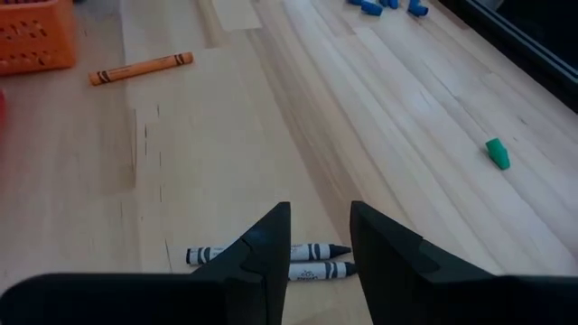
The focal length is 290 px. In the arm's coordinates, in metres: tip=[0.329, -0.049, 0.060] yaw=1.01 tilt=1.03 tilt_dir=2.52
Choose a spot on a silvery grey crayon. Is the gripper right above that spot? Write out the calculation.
Silvery grey crayon: pixel (328, 270)
Where the gripper would land: (298, 271)
Gap right in the image ≈ 0.016 m
Gap up in the image ≈ 0.002 m
Image right, in the arm's axes = (cos(yaw), sin(yaw)) = (cos(1.01), sin(1.01)) = (0.532, 0.847)
Image up, in the arm's axes = (-sin(yaw), cos(yaw)) = (-0.847, 0.532)
Move = gap right · image right + gap up · image up = 0.016 · (0.532, 0.847) + 0.002 · (-0.847, 0.532) = (0.007, 0.015) m
Goal = tip + move = (0.329, -0.049) + (0.007, 0.015) = (0.336, -0.034) m
Length of the move = √(0.007² + 0.015²) = 0.017 m
Lined up (within 0.02 m)? 0.017 < 0.02, so yes
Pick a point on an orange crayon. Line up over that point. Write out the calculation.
Orange crayon: pixel (107, 76)
Where the gripper would land: (298, 271)
Gap right in the image ≈ -0.153 m
Gap up in the image ≈ 0.142 m
Image right, in the arm's axes = (cos(yaw), sin(yaw)) = (cos(1.01), sin(1.01)) = (0.532, 0.847)
Image up, in the arm's axes = (-sin(yaw), cos(yaw)) = (-0.847, 0.532)
Move = gap right · image right + gap up · image up = -0.153 · (0.532, 0.847) + 0.142 · (-0.847, 0.532) = (-0.202, -0.054) m
Goal = tip + move = (0.329, -0.049) + (-0.202, -0.054) = (0.127, -0.103) m
Length of the move = √((-0.202)² + (-0.054)²) = 0.209 m
Already lined up (within 0.02 m)? 0.209 ≥ 0.02, so no
